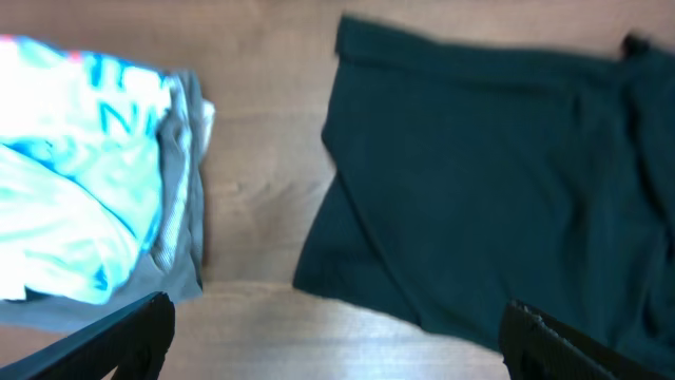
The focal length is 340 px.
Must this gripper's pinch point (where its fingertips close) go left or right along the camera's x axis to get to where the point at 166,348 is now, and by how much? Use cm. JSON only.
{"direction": "left", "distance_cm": 4.7}

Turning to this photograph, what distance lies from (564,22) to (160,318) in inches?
22.62

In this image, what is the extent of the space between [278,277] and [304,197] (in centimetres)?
10.2

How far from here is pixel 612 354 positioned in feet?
0.210

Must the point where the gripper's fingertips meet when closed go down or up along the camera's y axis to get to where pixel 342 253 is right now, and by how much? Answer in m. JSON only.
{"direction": "down", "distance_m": 0.044}

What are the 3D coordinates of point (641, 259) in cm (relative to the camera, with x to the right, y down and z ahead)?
(37.7, 8.5, 42.3)

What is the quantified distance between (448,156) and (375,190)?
4.08 inches

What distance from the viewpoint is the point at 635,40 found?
454 mm

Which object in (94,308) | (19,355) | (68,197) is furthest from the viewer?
(19,355)

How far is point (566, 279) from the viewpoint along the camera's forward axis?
423 millimetres

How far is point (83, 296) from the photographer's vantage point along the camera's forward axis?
298 mm

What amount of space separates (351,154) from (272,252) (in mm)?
157

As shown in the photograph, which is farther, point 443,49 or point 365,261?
point 443,49

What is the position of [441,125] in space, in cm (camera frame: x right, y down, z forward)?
(13.2, -8.5, 44.3)

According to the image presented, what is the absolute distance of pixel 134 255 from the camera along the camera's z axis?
0.319 meters

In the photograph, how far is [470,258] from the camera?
0.425 metres

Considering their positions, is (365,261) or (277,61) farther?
(277,61)

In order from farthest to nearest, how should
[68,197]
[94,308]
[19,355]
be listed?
[19,355] → [94,308] → [68,197]

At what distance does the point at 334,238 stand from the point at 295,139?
13.4 centimetres

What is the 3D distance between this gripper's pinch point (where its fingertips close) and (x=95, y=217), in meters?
0.299

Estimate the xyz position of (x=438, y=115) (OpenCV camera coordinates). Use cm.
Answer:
(12.9, -9.7, 44.4)

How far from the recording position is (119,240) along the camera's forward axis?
311mm

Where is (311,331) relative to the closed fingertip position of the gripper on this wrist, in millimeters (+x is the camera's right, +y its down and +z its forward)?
(-32, 138, 322)

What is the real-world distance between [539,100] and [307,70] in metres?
0.308

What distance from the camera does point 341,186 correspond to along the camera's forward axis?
1.423 feet

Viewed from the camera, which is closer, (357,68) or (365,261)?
(365,261)

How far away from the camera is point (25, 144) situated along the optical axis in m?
0.289
